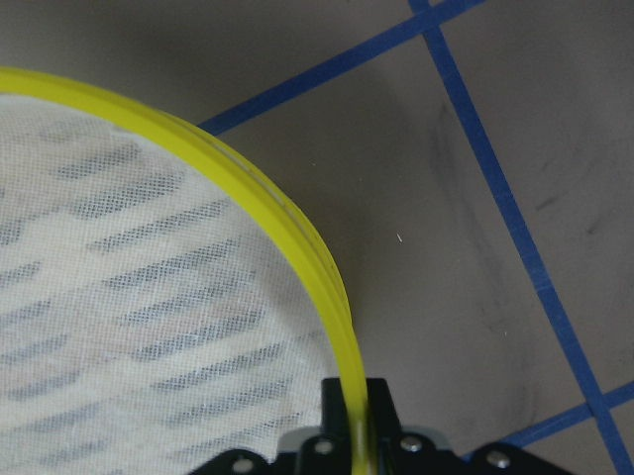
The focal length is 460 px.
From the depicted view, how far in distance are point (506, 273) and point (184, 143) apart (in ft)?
0.660

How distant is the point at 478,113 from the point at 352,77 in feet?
0.236

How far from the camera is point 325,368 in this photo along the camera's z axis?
167mm

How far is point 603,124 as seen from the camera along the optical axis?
0.815 ft

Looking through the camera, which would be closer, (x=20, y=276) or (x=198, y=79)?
(x=20, y=276)

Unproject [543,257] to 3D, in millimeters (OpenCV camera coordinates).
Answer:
(123, 13, 255)

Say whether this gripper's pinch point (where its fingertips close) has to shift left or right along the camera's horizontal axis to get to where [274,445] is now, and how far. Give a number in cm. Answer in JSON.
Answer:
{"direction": "left", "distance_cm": 2.9}

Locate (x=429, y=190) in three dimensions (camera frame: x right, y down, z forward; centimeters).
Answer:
(5.9, -2.5, 25.4)

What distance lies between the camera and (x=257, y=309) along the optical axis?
0.169m

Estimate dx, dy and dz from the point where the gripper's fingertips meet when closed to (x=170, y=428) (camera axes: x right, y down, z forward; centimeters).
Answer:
(-7.0, 1.6, 1.9)

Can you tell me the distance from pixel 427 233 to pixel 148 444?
170 mm

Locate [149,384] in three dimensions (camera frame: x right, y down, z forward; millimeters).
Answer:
(-68, 58, 178)

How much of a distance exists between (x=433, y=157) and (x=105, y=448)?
208mm

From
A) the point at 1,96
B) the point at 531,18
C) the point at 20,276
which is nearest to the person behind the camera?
the point at 1,96

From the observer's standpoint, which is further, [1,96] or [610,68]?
[610,68]

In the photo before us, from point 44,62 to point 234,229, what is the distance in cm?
18.1

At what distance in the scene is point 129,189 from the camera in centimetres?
16.3

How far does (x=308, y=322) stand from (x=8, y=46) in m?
0.237

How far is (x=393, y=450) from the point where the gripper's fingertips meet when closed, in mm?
50

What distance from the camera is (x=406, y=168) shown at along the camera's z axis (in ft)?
0.832

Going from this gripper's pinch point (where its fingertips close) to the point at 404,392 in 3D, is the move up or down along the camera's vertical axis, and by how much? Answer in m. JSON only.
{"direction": "down", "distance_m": 0.031}

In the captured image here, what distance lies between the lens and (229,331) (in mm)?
173

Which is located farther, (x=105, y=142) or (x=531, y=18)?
(x=531, y=18)

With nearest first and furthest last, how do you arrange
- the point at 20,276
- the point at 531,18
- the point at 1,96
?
the point at 1,96, the point at 20,276, the point at 531,18

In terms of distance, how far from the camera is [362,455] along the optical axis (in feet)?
0.445

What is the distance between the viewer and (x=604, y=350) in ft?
0.848

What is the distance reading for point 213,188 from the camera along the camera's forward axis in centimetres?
16.1
